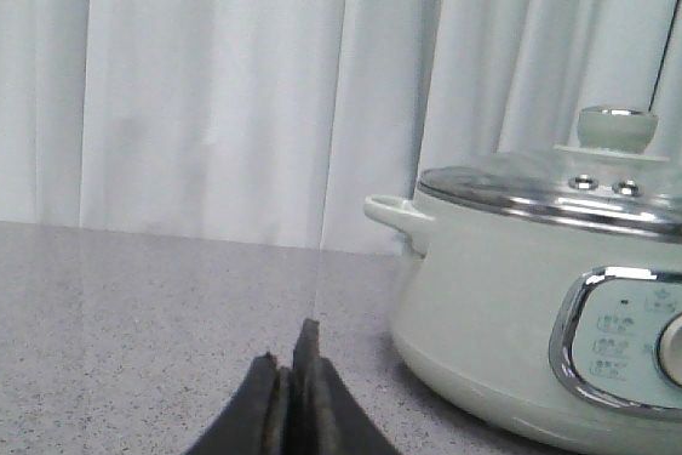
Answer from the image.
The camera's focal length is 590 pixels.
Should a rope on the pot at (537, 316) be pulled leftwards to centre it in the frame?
yes

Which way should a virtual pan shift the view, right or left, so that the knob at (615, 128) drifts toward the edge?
left

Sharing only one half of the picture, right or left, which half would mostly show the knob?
right

